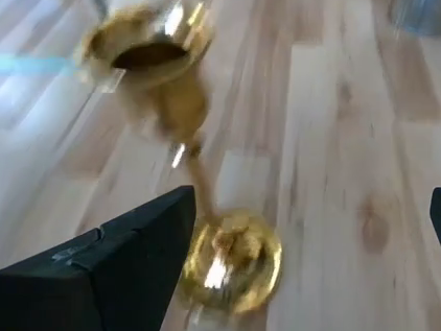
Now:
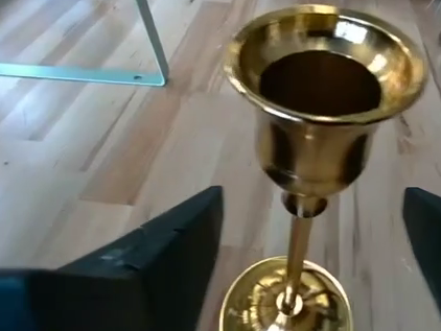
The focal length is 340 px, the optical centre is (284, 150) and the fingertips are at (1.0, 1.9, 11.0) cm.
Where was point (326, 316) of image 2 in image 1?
[252, 258]
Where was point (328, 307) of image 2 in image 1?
[255, 248]
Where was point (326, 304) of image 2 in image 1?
[253, 245]
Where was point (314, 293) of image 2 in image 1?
[241, 236]
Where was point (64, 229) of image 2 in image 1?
[38, 202]
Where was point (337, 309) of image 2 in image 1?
[263, 249]
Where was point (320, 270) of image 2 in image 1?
[256, 218]
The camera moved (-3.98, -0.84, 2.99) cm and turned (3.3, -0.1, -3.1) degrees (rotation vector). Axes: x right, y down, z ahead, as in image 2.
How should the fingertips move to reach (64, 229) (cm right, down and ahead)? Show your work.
Match in image 1: (38, 202)
Lens distortion: small
With the camera's turn undone = (38, 202) rotated by (-3.3, 0.1, 3.1) degrees = (34, 209)
Parallax in x = 34 - 64 = -30 px
Pixels from centre = 34 - 284 = -250 px
Depth = (focal length * move right - pixels from centre * move ahead) / parallax = (340 * (-3.98) - (-250) * 2.99) / (-30) = (-1353.2 - (-747.5)) / (-30) = -605.7 / (-30) = 20.2 cm
Right of the camera: about -13.3 cm
Down from the camera: about 4.7 cm
From the fingertips = (right, down, depth) - fingertips = (-13.3, 4.7, 20.2) - (1.0, 1.9, 11.0) = (-14.3, 2.8, 9.2) cm
Between the fingers? no
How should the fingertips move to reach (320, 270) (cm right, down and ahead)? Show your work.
Match in image 1: (256, 218)
Lens distortion: small
With the camera's turn undone = (256, 218) rotated by (-3.3, 0.1, 3.1) degrees = (252, 237)
Parallax in x = 252 - 320 = -68 px
Pixels from centre = 252 - 284 = -32 px
Depth = (focal length * move right - pixels from centre * move ahead) / parallax = (340 * (-3.98) - (-32) * 2.99) / (-68) = (-1353.2 - (-95.68)) / (-68) = -1257.52 / (-68) = 18.5 cm
Right of the camera = (x - centre x) * depth / focal length = (320 - 284) * 18.5 / 340 = 2.0 cm
Down from the camera = (y - centre y) * depth / focal length = (270 - 150) * 18.5 / 340 = 6.5 cm
From the fingertips = (right, down, depth) - fingertips = (2.0, 6.5, 18.5) - (1.0, 1.9, 11.0) = (1.0, 4.6, 7.5) cm
Between the fingers? no
